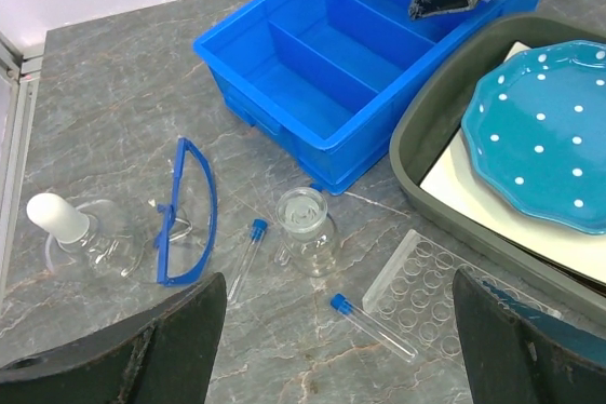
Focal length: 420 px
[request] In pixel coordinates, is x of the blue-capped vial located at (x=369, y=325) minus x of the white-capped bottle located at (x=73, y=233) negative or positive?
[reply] Positive
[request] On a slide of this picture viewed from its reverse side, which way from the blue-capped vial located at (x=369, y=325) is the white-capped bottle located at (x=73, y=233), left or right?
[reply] Right
